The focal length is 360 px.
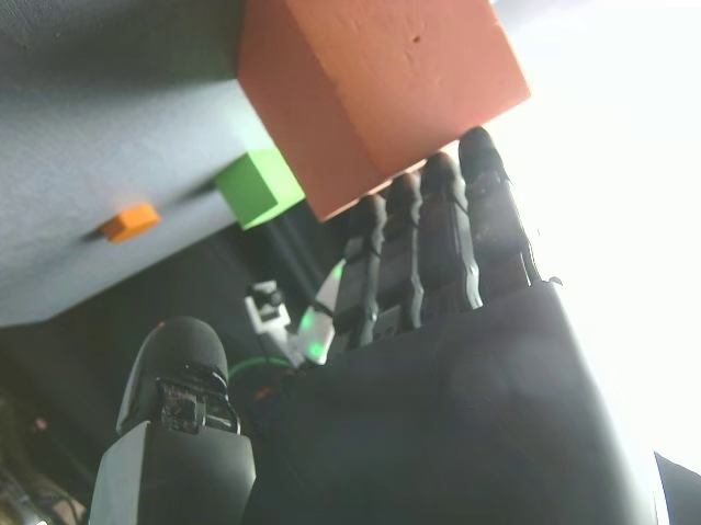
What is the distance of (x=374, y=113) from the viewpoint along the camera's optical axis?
0.155 m

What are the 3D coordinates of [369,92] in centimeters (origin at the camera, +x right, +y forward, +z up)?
(0.8, 15.6, 7.1)

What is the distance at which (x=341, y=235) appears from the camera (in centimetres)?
96.3

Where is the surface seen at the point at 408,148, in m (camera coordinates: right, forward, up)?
(0.025, 0.158, 0.049)

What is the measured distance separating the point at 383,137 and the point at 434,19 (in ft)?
0.212

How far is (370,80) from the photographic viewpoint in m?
0.156

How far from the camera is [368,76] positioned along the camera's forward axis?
0.156 meters

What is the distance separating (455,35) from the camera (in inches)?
6.71

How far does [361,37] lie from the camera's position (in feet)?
0.515

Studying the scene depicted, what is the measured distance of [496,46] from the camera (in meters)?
0.177

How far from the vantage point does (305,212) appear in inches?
37.33

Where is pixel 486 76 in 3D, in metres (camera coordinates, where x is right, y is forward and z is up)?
(0.066, 0.175, 0.090)

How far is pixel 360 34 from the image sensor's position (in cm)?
15.7
